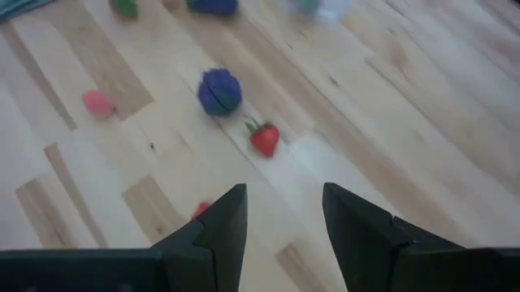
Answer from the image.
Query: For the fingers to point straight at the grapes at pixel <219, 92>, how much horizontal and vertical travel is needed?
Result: Adjust 5.4 centimetres left and 1.3 centimetres up.
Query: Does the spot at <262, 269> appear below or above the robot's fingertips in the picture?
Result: In the picture, the spot at <262, 269> is below the robot's fingertips.
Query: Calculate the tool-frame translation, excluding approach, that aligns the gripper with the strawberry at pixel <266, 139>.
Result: You'd move 0.6 centimetres left and 3.5 centimetres down.
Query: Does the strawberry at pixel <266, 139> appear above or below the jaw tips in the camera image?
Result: In the camera image, the strawberry at pixel <266, 139> is above the jaw tips.
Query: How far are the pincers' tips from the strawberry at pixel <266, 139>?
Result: 17.4 centimetres.
